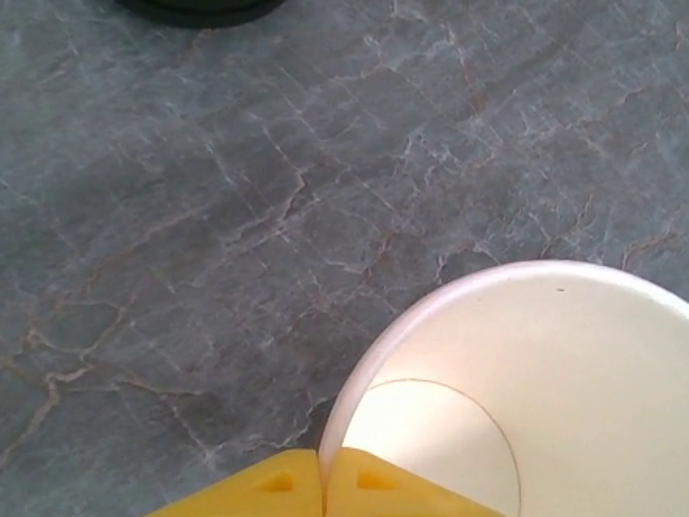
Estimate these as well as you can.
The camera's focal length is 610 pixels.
**Question:** I'd like the distance from the camera to the cup wall at (604, 411). Tell me briefly.
**Answer:** 13.3 centimeters.

**Question:** Can you tell how far the spot at pixel (674, 61) is from the camera? Tell me briefly.
**Answer:** That's 27.1 centimeters.

**Question:** Which lies at a shorter distance from the camera: the spot at pixel (447, 418) or the spot at pixel (94, 125)? Tell me briefly.
**Answer:** The spot at pixel (447, 418), I think.

**Question:** Check if the spot at pixel (596, 116) is closer to camera than the spot at pixel (627, 404).
**Answer:** no

**Question:** Let me know the depth of the spot at pixel (675, 348). Tell me briefly.
**Answer:** About 11.1 centimeters from the camera.

